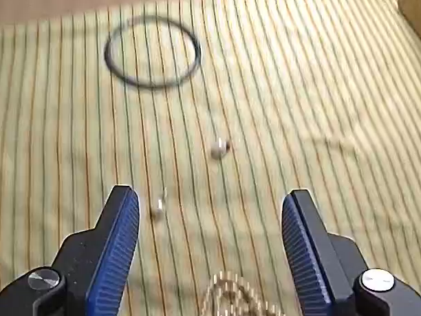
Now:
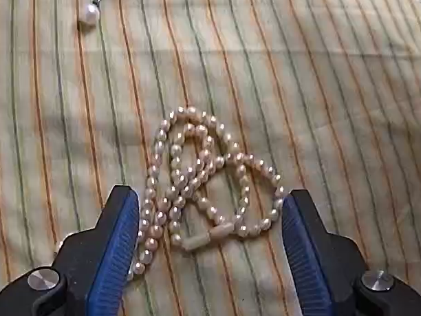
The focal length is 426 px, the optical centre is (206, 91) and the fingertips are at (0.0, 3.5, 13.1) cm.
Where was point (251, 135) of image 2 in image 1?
[268, 291]
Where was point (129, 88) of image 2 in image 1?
[186, 259]
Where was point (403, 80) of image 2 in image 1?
[382, 245]
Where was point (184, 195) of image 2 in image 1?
out of view
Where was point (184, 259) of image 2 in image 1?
out of view
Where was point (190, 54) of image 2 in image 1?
[228, 236]
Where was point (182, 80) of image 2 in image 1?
[222, 254]
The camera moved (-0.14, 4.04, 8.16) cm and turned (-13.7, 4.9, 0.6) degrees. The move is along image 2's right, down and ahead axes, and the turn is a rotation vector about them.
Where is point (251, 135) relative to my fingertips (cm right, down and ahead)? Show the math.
Match in image 1: (268, 291)
Lens distortion: too large to triangulate
Depth by eye ~ 15.9 cm
Right of the camera = (x - centre x) * depth / focal length = (251 - 206) * 15.9 / 426 = 1.7 cm
Down from the camera = (y - centre y) * depth / focal length = (135 - 91) * 15.9 / 426 = 1.6 cm
Offset = (right, down, depth) - fingertips = (1.7, 1.6, 15.9) - (0.0, 3.5, 13.1) = (1.7, -1.9, 2.8) cm
Would the fingertips close on that exact spot? no
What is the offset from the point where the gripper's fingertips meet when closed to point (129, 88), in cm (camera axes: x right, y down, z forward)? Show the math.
Match in image 1: (186, 259)
Lens distortion: too large to triangulate
Depth by eye ~ 15.6 cm
Right of the camera = (x - centre x) * depth / focal length = (129 - 206) * 15.6 / 426 = -2.8 cm
Down from the camera = (y - centre y) * depth / focal length = (88 - 91) * 15.6 / 426 = -0.1 cm
Offset = (right, down, depth) - fingertips = (-2.8, -0.1, 15.6) - (0.0, 3.5, 13.1) = (-2.8, -3.6, 2.5) cm
Would the fingertips close on that exact spot? no
